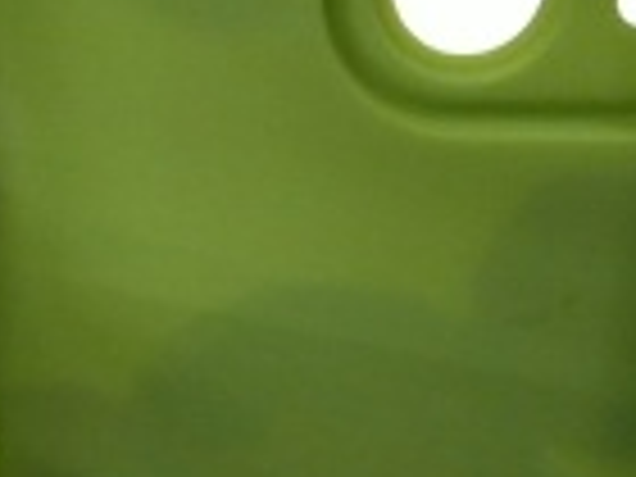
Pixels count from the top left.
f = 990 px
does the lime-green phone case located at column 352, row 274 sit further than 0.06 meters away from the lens yes
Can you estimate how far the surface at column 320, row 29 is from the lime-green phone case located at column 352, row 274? It comes to 0.021 meters.
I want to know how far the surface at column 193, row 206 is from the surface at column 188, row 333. Estimated: 0.012 meters.
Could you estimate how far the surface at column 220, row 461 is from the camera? 0.092 meters, roughly.
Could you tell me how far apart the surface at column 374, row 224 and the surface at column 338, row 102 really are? About 0.011 meters apart.
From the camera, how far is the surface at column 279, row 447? I'd say 0.092 meters.
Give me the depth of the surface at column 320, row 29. Estimated at 0.077 meters.
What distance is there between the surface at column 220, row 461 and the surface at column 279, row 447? I'd say 0.006 meters.
